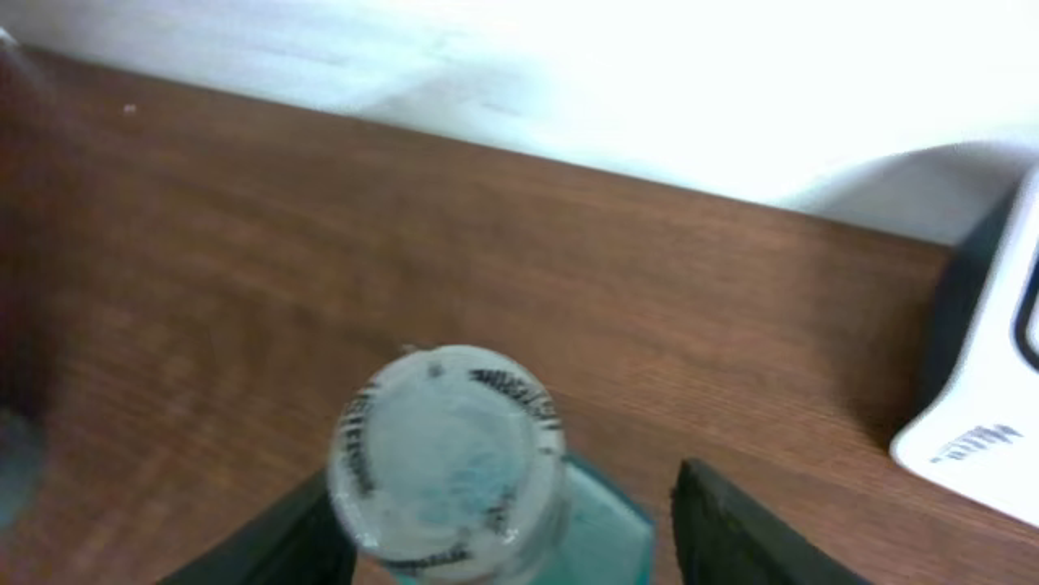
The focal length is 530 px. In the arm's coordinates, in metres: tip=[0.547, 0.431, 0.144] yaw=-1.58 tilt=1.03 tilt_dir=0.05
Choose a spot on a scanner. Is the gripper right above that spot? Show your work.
Scanner: at (986, 392)
Spot straight below the gripper: (513, 484)
Gap right in the image ≈ 0.156 m
Gap up in the image ≈ 0.050 m
Image right, in the arm's axes = (cos(yaw), sin(yaw)) = (cos(-1.58), sin(-1.58)) = (-0.009, -1.000)
Image up, in the arm's axes = (-sin(yaw), cos(yaw)) = (1.000, -0.009)
Move = gap right * image right + gap up * image up = 0.156 * (-0.009, -1.000) + 0.050 * (1.000, -0.009) = (0.049, -0.156) m
Target = tip + move = (0.547, 0.431) + (0.049, -0.156) = (0.596, 0.275) m
Length of the move = sqrt(0.049^2 + (-0.156)^2) = 0.164 m
Lined up (within 0.02 m)? 0.164 >= 0.02, so no
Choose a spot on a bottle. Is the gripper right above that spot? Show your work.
Bottle: at (447, 463)
Spot straight below the gripper: (513, 484)
Gap right in the image ≈ -0.005 m
Gap up in the image ≈ -0.004 m
Image right, in the arm's axes = (cos(yaw), sin(yaw)) = (cos(-1.58), sin(-1.58)) = (-0.009, -1.000)
Image up, in the arm's axes = (-sin(yaw), cos(yaw)) = (1.000, -0.009)
Move = gap right * image right + gap up * image up = -0.005 * (-0.009, -1.000) + (-0.004) * (1.000, -0.009) = (-0.004, 0.005) m
Target = tip + move = (0.547, 0.431) + (-0.004, 0.005) = (0.543, 0.436) m
Length of the move = sqrt((-0.004)^2 + 0.005^2) = 0.006 m
Lined up (within 0.02 m)? 0.006 < 0.02, so yes
